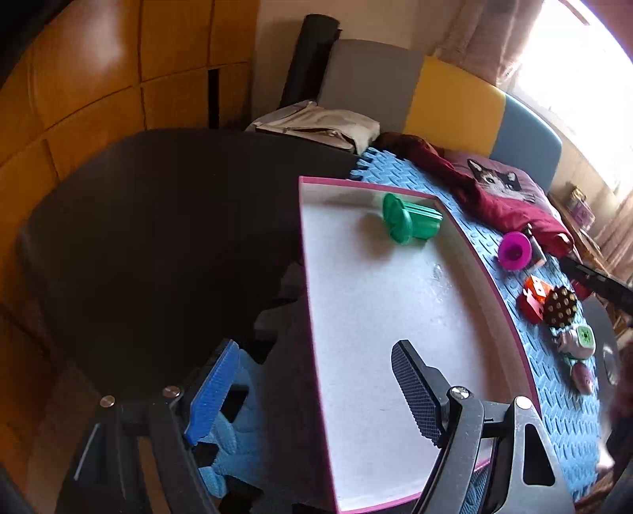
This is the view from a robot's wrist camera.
The z-distance from the camera to pixel column 307, row 155 is 397 mm.
In camera coordinates, pixel column 396, row 440 has a depth of 130 mm.
Pixel column 332, row 208 sits 274 mm from the camera.
The z-distance from the camera to pixel column 492, row 219 is 328 mm.
From the camera's viewpoint, the farther of pixel column 138, row 311 and pixel column 400, row 232 is pixel column 400, row 232.
Pixel column 309, row 254 sits 224 mm from the camera.
